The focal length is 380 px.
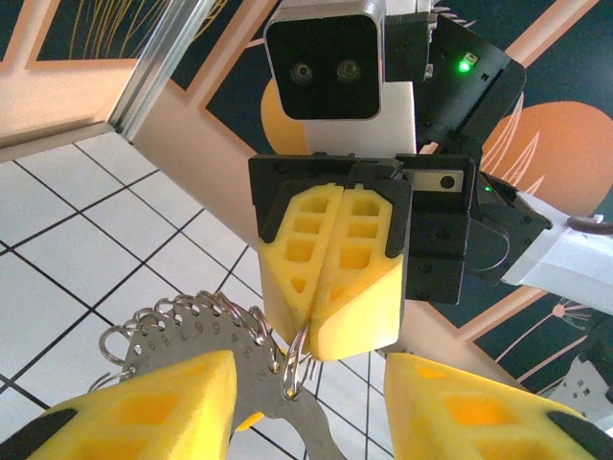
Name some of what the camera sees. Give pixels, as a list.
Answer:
- keyring (183, 339)

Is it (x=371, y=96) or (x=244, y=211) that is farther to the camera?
(x=244, y=211)

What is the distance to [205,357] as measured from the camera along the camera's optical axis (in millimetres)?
86

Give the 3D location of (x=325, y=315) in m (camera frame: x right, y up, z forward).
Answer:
(0.006, -0.024, 0.109)

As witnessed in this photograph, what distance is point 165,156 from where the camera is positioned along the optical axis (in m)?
0.72

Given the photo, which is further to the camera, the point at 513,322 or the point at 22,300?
the point at 513,322

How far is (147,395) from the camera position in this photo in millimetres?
71

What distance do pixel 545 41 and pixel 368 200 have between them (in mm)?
583

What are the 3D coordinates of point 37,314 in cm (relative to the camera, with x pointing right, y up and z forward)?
(-25.5, -7.9, 35.9)

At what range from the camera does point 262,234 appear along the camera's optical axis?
13.7 centimetres

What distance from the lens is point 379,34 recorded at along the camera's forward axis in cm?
12.9

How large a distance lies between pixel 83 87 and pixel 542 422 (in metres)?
0.65

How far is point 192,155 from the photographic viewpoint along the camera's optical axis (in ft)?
2.34

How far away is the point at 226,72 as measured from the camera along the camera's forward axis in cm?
64.0

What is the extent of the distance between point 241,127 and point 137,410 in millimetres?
651

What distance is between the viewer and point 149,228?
0.54 meters

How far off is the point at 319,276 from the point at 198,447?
64 millimetres

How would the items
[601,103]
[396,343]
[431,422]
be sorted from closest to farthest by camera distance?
[431,422] < [601,103] < [396,343]
